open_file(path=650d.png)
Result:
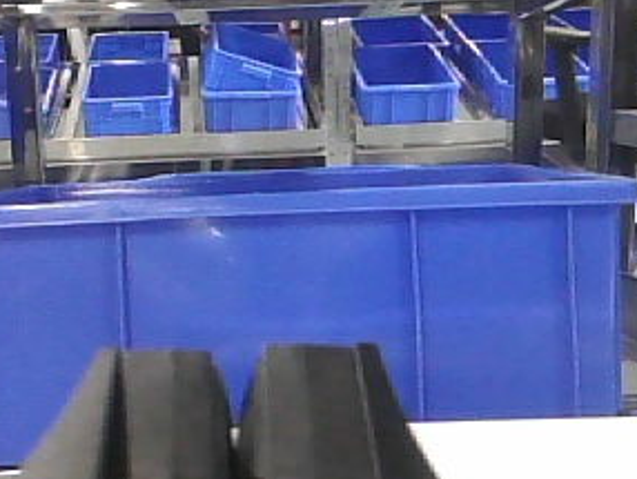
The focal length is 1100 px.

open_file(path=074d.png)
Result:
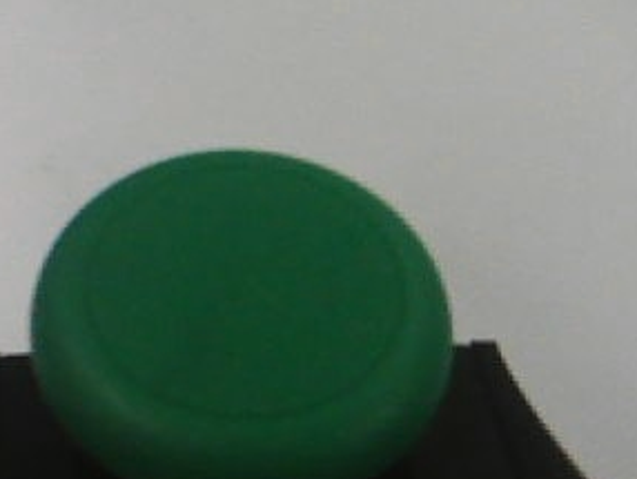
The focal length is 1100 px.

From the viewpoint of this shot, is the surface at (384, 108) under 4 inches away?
no
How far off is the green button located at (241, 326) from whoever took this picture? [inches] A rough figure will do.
4 inches
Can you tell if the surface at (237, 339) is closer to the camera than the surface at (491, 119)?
yes
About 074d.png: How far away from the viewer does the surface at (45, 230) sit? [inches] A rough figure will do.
8 inches
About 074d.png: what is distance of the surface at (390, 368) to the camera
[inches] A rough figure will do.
4 inches
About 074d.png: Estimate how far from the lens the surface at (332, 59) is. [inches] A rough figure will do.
10 inches
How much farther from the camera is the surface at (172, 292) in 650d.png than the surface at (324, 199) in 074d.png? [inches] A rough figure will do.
24 inches
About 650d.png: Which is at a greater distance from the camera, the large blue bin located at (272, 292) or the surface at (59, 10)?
the surface at (59, 10)
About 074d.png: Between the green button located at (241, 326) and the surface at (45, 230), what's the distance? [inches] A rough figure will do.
5 inches
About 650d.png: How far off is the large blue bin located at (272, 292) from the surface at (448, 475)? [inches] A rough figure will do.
7 inches
